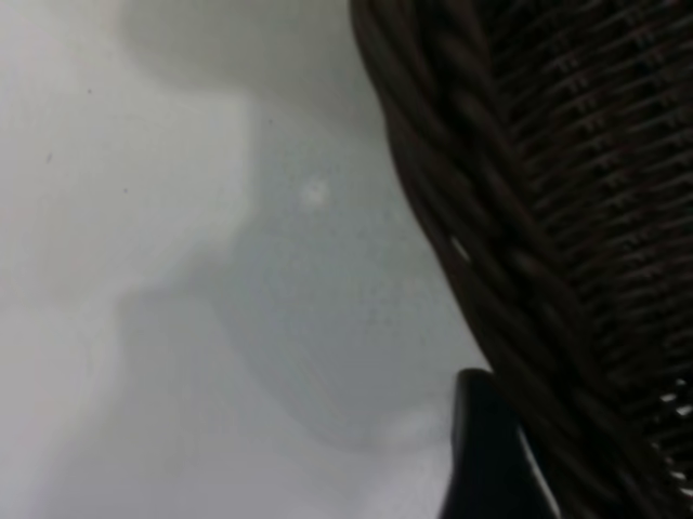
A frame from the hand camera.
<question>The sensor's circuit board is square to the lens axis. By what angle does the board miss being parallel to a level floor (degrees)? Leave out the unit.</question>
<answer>13</answer>
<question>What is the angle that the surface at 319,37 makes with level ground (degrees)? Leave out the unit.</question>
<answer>0</answer>
